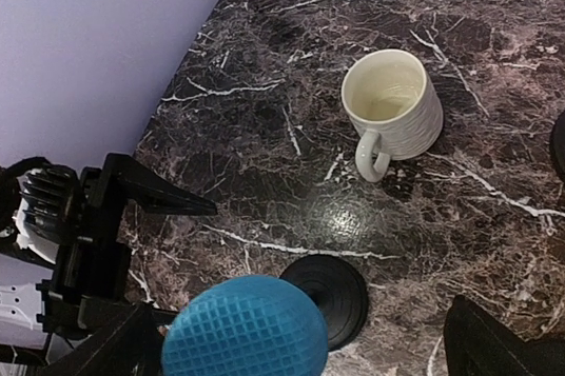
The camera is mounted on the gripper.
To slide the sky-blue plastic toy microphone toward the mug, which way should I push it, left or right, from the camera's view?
right
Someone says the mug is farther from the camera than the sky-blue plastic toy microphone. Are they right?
yes
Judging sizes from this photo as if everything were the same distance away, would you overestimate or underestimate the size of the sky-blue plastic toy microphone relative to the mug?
overestimate
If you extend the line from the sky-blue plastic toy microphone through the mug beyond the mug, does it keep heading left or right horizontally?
right
